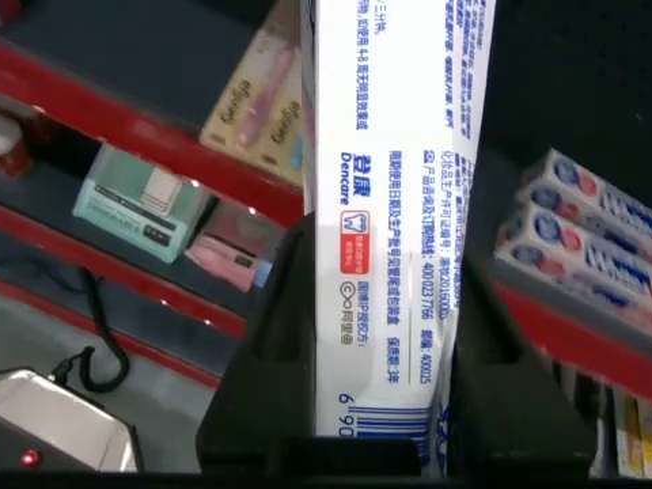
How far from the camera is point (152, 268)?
71.0 centimetres

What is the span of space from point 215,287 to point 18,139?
0.363 meters

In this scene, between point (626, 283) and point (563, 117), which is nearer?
point (626, 283)

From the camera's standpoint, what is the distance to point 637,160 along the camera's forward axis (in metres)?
0.489

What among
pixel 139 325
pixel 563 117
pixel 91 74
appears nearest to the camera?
pixel 91 74

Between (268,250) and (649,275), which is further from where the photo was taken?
(268,250)

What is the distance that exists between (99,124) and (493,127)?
1.208ft

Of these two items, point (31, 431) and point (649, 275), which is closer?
point (649, 275)

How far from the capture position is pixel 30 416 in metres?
0.814

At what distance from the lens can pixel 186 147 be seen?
0.353 m

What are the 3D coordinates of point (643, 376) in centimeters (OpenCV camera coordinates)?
(28.3, 11.8, 39.4)

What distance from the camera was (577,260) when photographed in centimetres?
34.9

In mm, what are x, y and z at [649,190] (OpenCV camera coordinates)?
(352, -58, 480)

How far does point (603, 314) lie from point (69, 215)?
73.1 cm

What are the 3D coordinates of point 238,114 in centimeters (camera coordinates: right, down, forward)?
(-7.2, -10.6, 36.9)

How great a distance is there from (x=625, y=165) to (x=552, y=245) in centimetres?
22.2

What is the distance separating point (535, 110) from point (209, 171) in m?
0.351

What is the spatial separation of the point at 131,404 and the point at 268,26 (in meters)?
0.927

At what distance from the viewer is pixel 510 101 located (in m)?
0.477

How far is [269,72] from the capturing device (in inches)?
15.68

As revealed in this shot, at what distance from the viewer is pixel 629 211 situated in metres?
0.390

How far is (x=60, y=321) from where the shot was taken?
41.90 inches

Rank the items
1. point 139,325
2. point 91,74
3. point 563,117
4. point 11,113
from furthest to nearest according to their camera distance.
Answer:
1. point 139,325
2. point 11,113
3. point 563,117
4. point 91,74
